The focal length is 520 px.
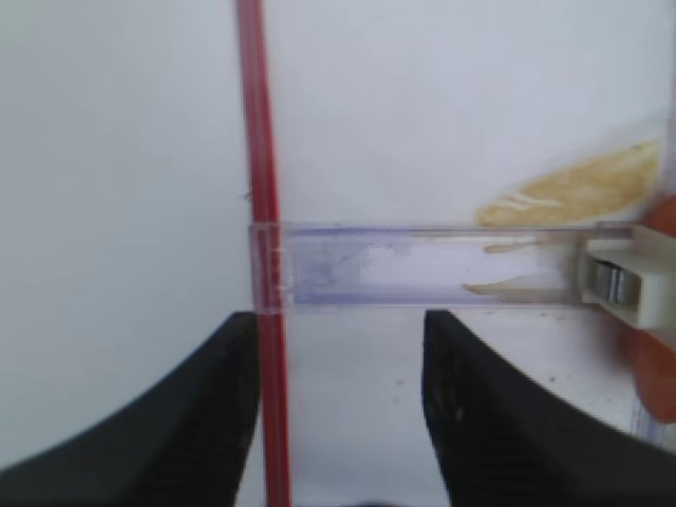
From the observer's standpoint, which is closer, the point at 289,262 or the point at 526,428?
the point at 526,428

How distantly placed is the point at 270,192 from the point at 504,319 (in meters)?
0.113

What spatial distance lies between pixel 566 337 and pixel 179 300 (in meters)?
0.168

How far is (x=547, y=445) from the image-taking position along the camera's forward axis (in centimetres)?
6.5

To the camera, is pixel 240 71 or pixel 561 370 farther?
pixel 561 370

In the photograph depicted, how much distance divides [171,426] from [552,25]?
0.635ft

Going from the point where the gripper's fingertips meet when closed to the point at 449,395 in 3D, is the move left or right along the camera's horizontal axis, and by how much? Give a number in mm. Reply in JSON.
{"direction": "right", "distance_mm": 20}

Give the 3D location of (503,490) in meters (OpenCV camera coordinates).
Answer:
(0.022, 0.035, 0.070)

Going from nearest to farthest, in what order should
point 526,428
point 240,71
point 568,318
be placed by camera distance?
point 526,428 < point 240,71 < point 568,318

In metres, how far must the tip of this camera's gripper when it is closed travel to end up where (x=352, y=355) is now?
0.110

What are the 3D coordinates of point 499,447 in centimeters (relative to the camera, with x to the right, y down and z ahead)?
(2.2, 3.0, 7.1)

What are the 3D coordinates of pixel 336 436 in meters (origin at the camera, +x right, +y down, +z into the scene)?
(-0.001, 0.094, 0.237)

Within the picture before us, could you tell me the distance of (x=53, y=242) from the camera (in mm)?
217

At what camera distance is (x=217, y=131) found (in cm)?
20.6

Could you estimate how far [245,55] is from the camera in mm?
200

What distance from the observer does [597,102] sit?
0.667 ft

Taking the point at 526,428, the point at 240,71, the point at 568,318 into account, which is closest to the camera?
the point at 526,428

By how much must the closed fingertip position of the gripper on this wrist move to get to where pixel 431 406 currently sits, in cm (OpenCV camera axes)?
(1.9, 1.0, -0.9)

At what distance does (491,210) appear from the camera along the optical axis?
213 mm

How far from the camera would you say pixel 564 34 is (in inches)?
7.80

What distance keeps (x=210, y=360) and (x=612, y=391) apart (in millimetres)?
205

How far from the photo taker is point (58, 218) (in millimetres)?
214

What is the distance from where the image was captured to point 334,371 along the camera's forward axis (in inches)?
9.02

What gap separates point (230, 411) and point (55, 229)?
15.9 centimetres

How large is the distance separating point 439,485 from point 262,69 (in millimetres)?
200

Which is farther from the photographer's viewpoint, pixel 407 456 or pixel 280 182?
pixel 407 456

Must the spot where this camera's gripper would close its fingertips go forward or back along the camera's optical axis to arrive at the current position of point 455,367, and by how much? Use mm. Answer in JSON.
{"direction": "back", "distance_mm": 28}
